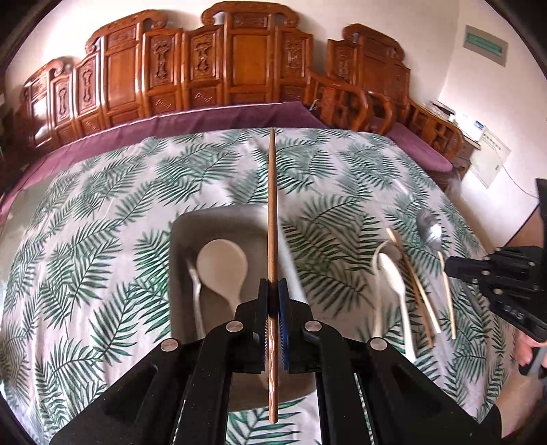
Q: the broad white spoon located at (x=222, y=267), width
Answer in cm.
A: The broad white spoon located at (x=222, y=267): about 6.2 centimeters.
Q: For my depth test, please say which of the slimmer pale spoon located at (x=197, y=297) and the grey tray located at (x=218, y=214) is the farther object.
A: I think the grey tray.
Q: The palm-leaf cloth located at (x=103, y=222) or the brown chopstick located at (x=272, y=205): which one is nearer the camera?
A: The brown chopstick, I think.
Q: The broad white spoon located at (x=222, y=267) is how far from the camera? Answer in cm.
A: That's 22.2 centimeters.
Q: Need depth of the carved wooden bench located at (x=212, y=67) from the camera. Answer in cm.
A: The camera is 80.1 centimeters from the carved wooden bench located at (x=212, y=67).
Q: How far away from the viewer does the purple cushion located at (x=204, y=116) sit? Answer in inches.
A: Looks like 32.2 inches.
